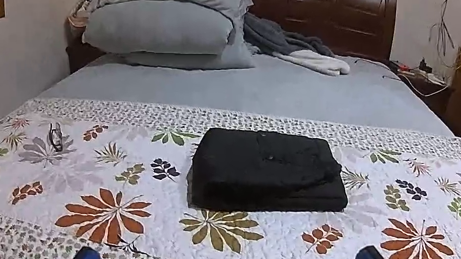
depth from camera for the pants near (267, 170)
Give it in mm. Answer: About 621 mm.
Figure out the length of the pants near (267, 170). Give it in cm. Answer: 32.4 cm or so.
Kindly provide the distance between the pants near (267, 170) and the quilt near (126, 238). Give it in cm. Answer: Looks like 30.3 cm.
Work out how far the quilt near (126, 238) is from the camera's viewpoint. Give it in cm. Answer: 50.4 cm.
